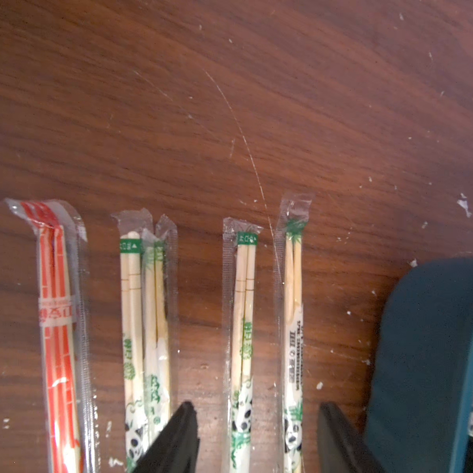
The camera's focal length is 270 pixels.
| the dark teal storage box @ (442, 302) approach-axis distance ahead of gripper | 36 millimetres |
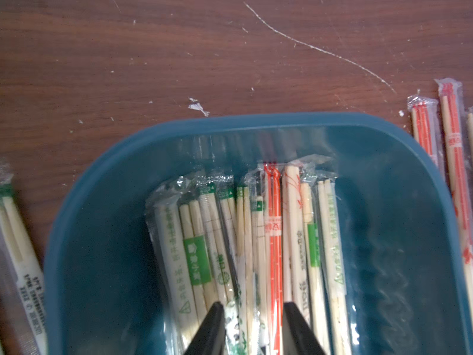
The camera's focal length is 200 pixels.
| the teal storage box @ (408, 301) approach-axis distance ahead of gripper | 11 millimetres |
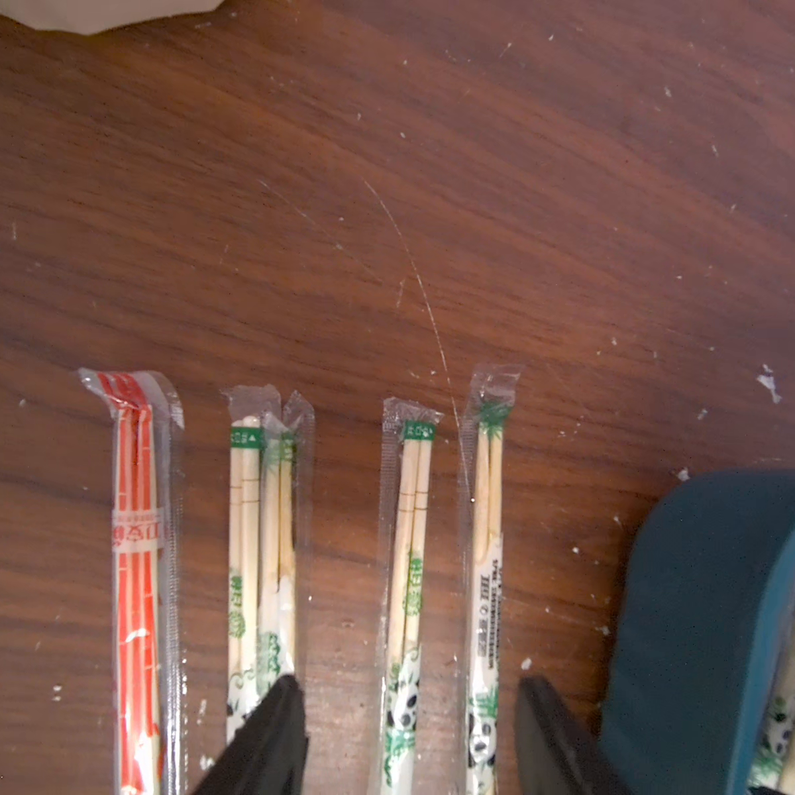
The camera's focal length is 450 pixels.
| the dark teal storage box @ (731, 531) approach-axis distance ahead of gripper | 40 millimetres |
